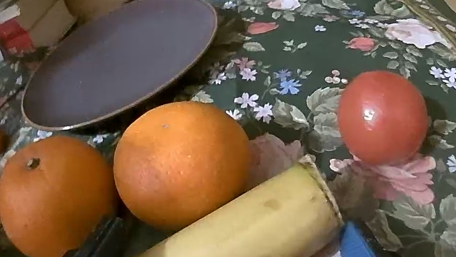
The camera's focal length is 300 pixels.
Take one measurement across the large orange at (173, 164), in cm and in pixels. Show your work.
Physical size ≈ 6.0 cm
Opposite edges: (120, 196), (240, 126)
Size in pixels = √((240 − 120)² + (196 − 126)²) = 139 px
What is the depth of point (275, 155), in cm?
16.2
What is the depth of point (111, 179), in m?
0.137
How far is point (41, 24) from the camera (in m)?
0.324
